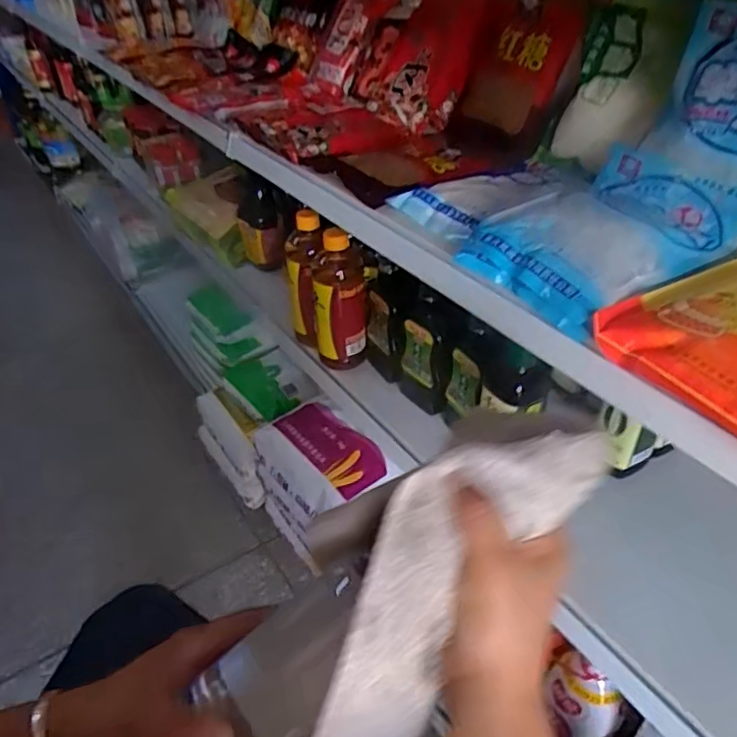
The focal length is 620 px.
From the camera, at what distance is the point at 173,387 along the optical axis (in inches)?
64.25

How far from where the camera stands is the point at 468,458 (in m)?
0.312

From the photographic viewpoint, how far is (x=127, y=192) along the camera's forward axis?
6.662 ft

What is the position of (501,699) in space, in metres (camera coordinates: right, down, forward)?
(0.059, 0.148, 0.276)

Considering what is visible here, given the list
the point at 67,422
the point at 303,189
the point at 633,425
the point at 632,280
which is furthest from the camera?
the point at 67,422

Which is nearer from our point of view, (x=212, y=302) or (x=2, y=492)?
(x=212, y=302)

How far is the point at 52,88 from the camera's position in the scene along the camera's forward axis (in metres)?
2.373

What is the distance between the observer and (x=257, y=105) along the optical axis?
97.7cm

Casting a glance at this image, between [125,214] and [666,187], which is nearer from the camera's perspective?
[666,187]

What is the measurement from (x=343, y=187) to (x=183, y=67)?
0.723m

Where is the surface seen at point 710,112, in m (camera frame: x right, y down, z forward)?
(0.304, -0.227, 0.549)

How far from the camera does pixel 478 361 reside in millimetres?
740

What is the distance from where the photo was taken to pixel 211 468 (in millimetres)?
1510

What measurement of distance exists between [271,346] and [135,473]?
60.9 cm

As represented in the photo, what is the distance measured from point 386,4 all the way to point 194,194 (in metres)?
0.613

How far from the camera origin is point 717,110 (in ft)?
1.797

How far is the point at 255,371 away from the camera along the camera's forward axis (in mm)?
1303

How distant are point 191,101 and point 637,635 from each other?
3.306ft

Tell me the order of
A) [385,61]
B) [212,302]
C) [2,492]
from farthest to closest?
1. [2,492]
2. [212,302]
3. [385,61]

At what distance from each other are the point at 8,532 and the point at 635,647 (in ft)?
4.967

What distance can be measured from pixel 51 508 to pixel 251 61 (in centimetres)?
123.2

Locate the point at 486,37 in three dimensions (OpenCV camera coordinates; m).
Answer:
(0.153, -0.431, 0.806)

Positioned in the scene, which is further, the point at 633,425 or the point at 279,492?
the point at 279,492
